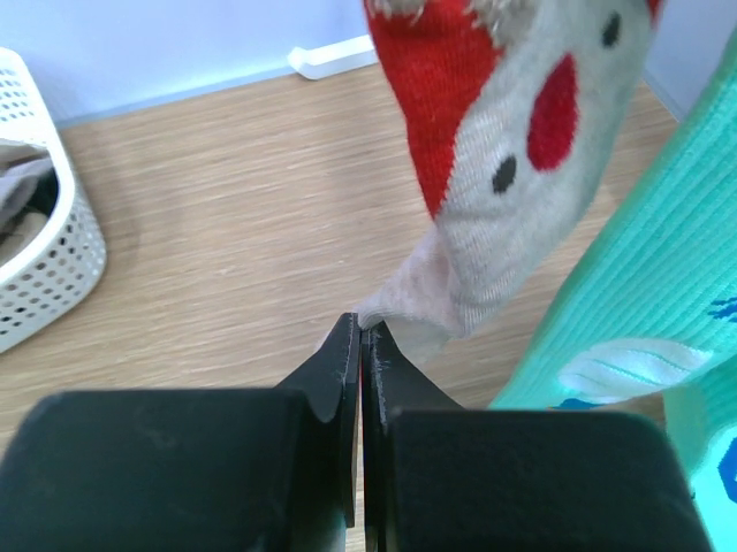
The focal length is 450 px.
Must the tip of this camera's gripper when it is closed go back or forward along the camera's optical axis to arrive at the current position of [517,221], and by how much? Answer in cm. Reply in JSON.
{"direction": "back", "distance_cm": 4.9}

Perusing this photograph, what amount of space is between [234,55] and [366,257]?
33.4 cm

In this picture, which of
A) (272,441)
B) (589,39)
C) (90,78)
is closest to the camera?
(272,441)

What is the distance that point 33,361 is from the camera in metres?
0.362

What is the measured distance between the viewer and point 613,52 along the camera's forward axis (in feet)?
0.296

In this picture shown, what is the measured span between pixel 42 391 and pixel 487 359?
340 millimetres

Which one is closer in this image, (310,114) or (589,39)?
(589,39)

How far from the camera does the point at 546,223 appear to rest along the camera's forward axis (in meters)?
0.107

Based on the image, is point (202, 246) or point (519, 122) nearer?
point (519, 122)

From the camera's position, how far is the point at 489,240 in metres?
0.098

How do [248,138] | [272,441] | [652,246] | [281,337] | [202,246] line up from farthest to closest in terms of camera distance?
1. [248,138]
2. [202,246]
3. [281,337]
4. [652,246]
5. [272,441]

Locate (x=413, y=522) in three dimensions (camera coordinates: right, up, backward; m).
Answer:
(0.003, -0.016, -0.030)

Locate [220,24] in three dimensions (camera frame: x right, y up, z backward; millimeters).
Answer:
(-169, 283, -503)

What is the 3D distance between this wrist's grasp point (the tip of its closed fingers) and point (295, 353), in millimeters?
200

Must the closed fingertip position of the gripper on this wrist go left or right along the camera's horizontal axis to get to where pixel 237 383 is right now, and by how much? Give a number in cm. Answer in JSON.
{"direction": "left", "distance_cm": 9.5}

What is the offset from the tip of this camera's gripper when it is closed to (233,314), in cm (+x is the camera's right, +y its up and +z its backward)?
(-10.8, -1.3, -21.3)

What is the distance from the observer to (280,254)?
1.274ft

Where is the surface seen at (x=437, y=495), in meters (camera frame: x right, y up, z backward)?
(0.004, -0.015, -0.030)

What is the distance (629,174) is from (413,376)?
37.8 centimetres

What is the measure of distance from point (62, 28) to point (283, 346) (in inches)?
17.14

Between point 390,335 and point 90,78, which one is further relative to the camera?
point 90,78

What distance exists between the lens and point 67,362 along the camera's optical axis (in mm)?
358

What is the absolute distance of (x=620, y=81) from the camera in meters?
0.096

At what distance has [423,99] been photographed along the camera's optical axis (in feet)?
0.265

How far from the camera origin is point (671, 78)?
0.440 m

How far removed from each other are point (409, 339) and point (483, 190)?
50 millimetres

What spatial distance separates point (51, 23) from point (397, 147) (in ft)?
1.288
